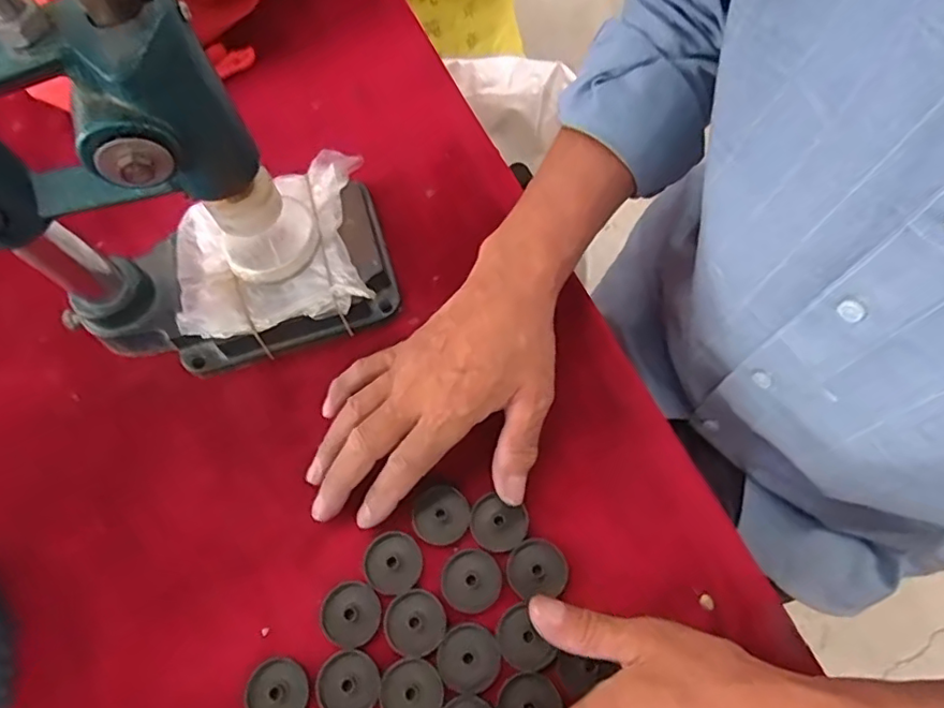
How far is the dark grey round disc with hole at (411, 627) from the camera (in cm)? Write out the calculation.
Endpoints: (415, 588), (415, 657)
Actual size: about 3.8 cm
Size in pixels = 657 - 588 = 69 px
Focal length: about 610 px
Distance from the camera = focal length * actual size / size in pixels = 610 * 3.8 / 69 = 33.6 cm
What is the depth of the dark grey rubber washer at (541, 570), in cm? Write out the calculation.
Endpoints: (505, 570), (569, 570)
Actual size: about 3.6 cm
Size in pixels = 569 - 505 = 64 px
Distance from the camera = focal length * actual size / size in pixels = 610 * 3.6 / 64 = 34.3 cm
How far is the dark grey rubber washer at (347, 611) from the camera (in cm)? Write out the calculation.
Endpoints: (351, 581), (350, 649)
Actual size: about 3.7 cm
Size in pixels = sqrt((351 - 350)^2 + (649 - 581)^2) = 68 px
Distance from the camera = focal length * actual size / size in pixels = 610 * 3.7 / 68 = 33.2 cm
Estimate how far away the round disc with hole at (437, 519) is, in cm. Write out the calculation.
Endpoints: (441, 483), (441, 546)
Actual size: about 3.6 cm
Size in pixels = 546 - 483 = 63 px
Distance from the camera = focal length * actual size / size in pixels = 610 * 3.6 / 63 = 34.9 cm
